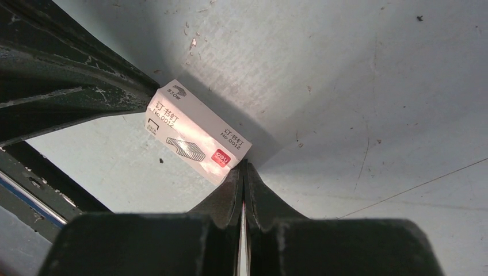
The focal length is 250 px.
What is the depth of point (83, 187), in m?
0.226
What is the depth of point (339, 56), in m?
0.103
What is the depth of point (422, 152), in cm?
11.4
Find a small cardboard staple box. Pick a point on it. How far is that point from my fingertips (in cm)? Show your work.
Where the fingertips would meet: pixel (243, 166), depth ≈ 14.9 cm
Small cardboard staple box: pixel (183, 123), depth ≈ 12.5 cm
Forward = object depth - fingertip depth = 12.5 - 14.9 = -2.4 cm
Right of the fingertips ≈ -3.0 cm
Down from the fingertips ≈ -2.4 cm
Distance = √(forward² + right² + down²) = √((-2.4)² + (-3.0)² + (-2.4)²) = 4.5 cm
